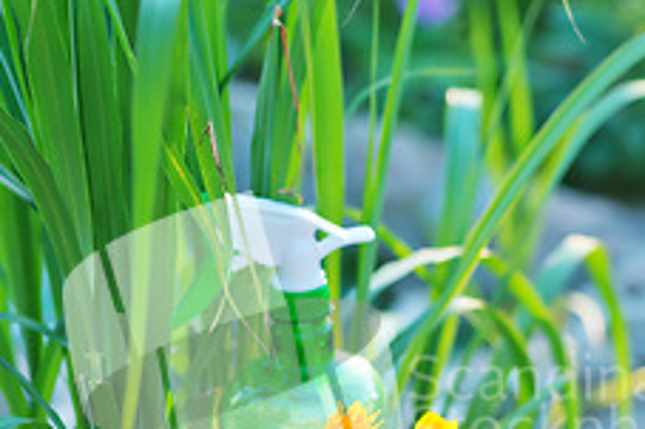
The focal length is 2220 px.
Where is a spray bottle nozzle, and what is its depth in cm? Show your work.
Location: (288, 240)
Opposite edges: (228, 220), (370, 240)
Apparent span = sqrt((370 - 228)^2 + (240 - 220)^2) = 143 px
Real span: about 9.3 cm
Distance from the camera = focal length * real span / apparent span = 2220 * 9.3 / 143 = 144.4 cm
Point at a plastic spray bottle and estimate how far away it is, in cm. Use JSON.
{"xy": [296, 328], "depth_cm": 146.4}
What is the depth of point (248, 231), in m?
1.446
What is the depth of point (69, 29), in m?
1.435
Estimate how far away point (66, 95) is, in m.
1.429
